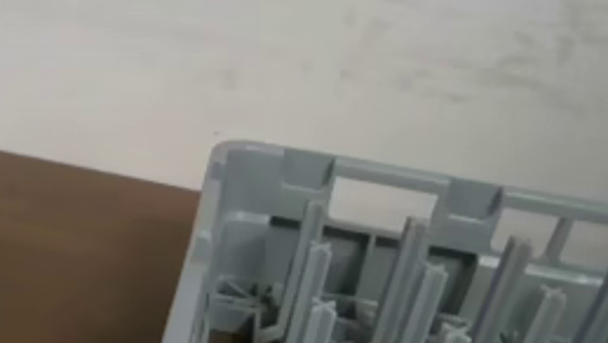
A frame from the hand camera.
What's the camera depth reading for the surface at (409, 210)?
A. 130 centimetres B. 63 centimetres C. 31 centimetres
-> B
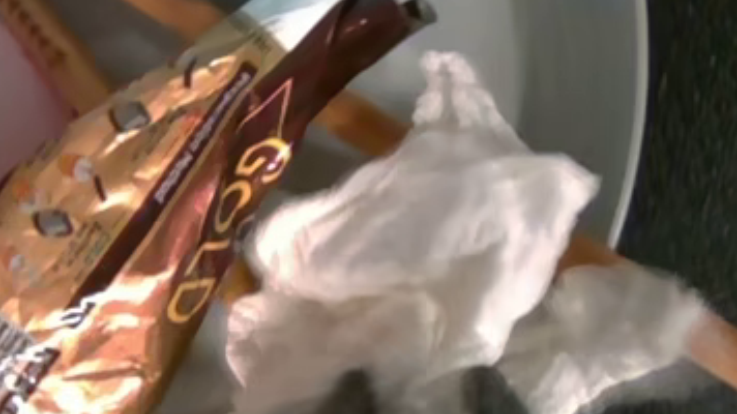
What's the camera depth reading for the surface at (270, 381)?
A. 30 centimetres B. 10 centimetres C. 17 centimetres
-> B
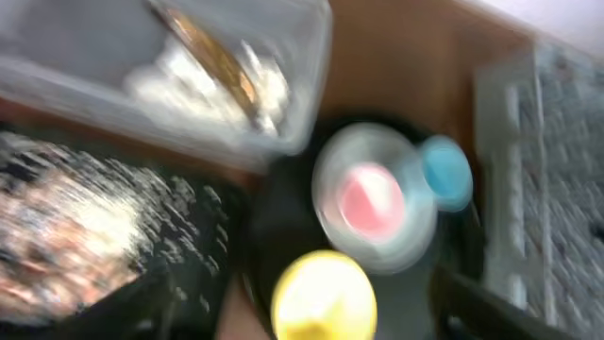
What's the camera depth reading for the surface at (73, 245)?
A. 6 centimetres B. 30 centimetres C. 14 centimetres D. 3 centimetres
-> B
